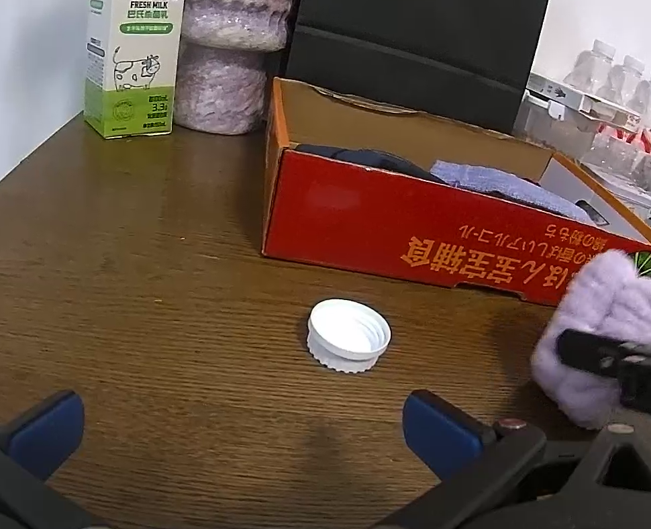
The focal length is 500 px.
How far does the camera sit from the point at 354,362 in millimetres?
234

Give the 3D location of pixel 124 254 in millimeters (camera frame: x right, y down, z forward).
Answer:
(-115, -6, 273)

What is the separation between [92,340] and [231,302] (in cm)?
7.8

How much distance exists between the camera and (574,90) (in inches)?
18.87

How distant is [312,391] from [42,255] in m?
0.169

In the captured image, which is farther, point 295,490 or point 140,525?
point 295,490

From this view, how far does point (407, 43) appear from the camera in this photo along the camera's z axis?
1.517ft

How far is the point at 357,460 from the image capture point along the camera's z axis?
0.193 meters

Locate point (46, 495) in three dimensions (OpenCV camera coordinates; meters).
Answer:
(-0.042, 0.036, 0.063)

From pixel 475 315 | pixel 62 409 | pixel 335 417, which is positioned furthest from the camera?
pixel 475 315

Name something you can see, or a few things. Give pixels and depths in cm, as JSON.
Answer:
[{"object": "milk carton", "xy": [135, 19], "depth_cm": 37.5}, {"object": "box", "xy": [435, 233], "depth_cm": 30.4}, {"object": "white bottle cap", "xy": [348, 337], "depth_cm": 23.5}, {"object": "cloth", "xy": [602, 298], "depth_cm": 23.2}, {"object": "vase", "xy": [230, 24], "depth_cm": 41.9}, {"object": "black paper bag", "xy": [421, 24], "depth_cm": 45.3}]

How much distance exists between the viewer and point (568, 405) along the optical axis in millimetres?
225

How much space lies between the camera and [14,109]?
21.43 inches

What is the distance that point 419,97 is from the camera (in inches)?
19.21

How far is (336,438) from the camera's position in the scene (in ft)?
0.658

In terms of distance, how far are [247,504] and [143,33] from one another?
1.277 ft

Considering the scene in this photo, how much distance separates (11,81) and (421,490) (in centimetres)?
64.4

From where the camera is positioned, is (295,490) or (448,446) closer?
(448,446)
